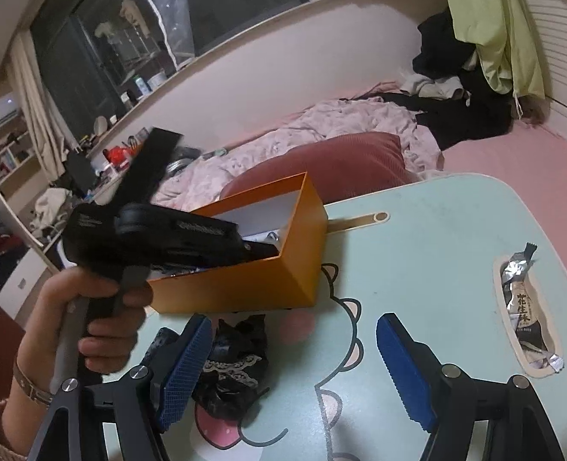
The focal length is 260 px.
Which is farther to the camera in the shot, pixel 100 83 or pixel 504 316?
pixel 100 83

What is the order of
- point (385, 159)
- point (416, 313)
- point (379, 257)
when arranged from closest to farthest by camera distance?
1. point (416, 313)
2. point (379, 257)
3. point (385, 159)

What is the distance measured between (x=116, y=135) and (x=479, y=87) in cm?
208.3

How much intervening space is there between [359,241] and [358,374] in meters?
0.140

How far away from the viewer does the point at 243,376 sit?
16.8 centimetres

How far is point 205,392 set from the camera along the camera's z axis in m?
0.172

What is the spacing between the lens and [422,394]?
62 mm

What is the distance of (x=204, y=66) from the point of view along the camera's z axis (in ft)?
3.875

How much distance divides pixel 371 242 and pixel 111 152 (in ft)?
5.266

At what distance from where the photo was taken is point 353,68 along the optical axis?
108.6cm

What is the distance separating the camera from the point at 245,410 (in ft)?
0.544

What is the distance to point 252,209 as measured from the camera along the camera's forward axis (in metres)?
0.328

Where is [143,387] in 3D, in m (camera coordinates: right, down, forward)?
(-0.045, 0.048, 0.064)

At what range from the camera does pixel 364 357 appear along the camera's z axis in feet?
0.555

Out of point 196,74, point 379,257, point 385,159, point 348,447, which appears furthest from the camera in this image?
point 196,74

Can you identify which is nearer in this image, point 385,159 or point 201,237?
point 201,237

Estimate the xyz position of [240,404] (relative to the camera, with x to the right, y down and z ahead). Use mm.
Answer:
(-33, 126, 161)

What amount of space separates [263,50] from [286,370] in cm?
136.2

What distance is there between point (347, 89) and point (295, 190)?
113.9 centimetres

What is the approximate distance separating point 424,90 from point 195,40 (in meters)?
1.195

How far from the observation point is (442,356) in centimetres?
13.9

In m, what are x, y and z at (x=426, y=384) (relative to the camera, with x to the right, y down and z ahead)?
(0.044, 0.047, 0.062)

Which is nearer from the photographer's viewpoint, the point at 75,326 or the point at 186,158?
the point at 75,326
